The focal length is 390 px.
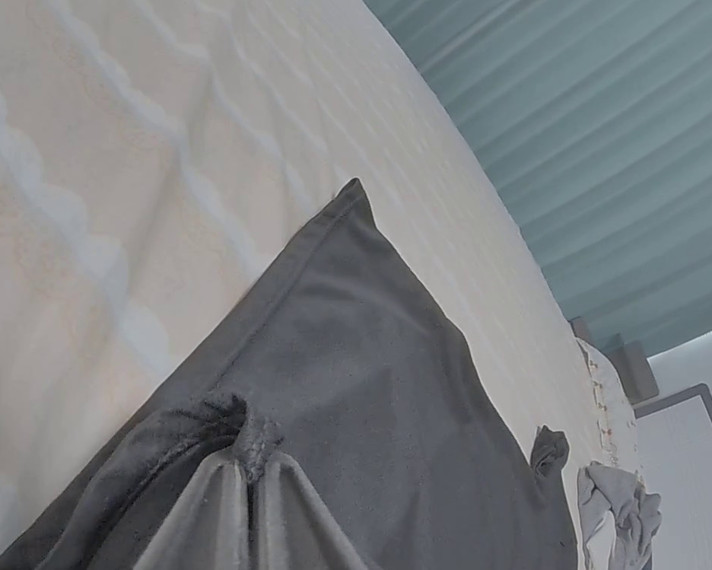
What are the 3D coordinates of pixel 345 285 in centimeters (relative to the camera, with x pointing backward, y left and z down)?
(-23.7, 0.6, 0.0)

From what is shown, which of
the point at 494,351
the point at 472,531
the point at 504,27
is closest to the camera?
the point at 472,531

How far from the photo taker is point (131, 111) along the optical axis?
160 mm

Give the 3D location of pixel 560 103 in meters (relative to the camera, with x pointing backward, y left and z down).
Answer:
(-1.372, -0.793, -0.646)

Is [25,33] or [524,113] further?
[524,113]

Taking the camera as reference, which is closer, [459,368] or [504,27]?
[459,368]

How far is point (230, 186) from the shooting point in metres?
0.20

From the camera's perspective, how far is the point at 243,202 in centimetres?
20.4

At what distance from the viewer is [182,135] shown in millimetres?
183

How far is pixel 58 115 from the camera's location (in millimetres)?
124

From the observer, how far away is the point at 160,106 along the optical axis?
17.7 cm

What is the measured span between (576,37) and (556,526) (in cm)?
150.2

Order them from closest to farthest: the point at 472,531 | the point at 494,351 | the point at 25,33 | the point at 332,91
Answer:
the point at 25,33, the point at 472,531, the point at 332,91, the point at 494,351

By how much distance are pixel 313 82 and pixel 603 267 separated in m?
1.72

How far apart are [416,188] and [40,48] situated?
42.6 centimetres

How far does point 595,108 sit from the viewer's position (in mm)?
1345

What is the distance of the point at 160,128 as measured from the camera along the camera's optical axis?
17.1 centimetres

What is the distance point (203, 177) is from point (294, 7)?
0.42 meters

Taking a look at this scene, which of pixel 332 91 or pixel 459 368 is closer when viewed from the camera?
pixel 459 368

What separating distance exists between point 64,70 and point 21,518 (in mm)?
184

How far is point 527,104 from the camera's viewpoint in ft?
4.60

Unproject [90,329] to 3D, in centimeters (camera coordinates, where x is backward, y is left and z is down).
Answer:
(-11.1, 8.7, 1.6)

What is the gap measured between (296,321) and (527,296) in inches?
32.02
